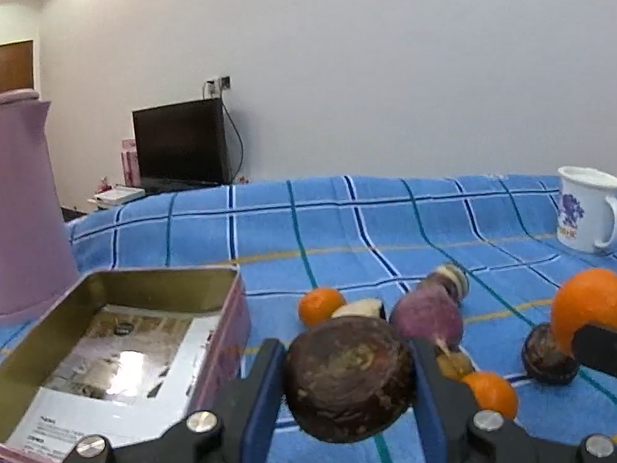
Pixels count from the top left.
(1) What is the distance between the large orange seen at (x=596, y=304) and the open pink tin seen at (x=231, y=326), measured point to point?
(1) 2 in (2) 4 in (3) 8 in
Solution: 3
(2) check: width of the dark brown-purple round fruit seen at (x=349, y=378) < 4 in?
(1) No (2) Yes
Solution: 2
(3) Now find how far the blue plaid cloth seen at (x=356, y=226) is from the dark brown-purple round fruit seen at (x=349, y=378).
(1) 49 in (2) 27 in (3) 15 in
Solution: 3
(4) Could you tell me how far apart the white mug seen at (x=591, y=207) and the purple fruit seen at (x=428, y=317) really are?
(1) 19 in (2) 8 in (3) 13 in (4) 6 in
Solution: 3
(5) What's the camera depth reading for the blue plaid cloth seen at (x=356, y=226)?
(1) 18 in (2) 10 in
Solution: 1
